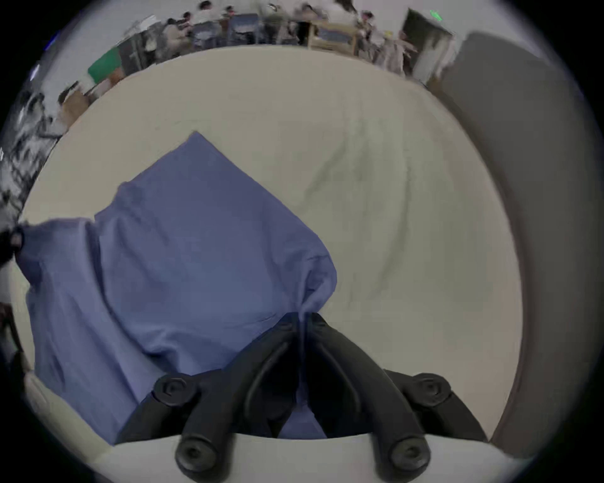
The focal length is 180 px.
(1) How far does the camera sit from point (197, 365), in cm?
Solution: roughly 13.9 centimeters
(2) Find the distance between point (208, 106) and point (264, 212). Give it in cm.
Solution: roughly 20.4 centimeters
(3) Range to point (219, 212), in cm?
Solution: roughly 18.6 centimeters
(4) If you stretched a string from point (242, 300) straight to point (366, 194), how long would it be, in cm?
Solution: roughly 16.5 centimeters
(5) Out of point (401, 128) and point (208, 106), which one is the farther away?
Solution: point (401, 128)
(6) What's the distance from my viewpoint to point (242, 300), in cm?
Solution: roughly 16.6 centimeters
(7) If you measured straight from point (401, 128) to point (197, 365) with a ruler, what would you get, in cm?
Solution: roughly 46.0 centimeters
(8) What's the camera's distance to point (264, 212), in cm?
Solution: roughly 19.5 centimeters
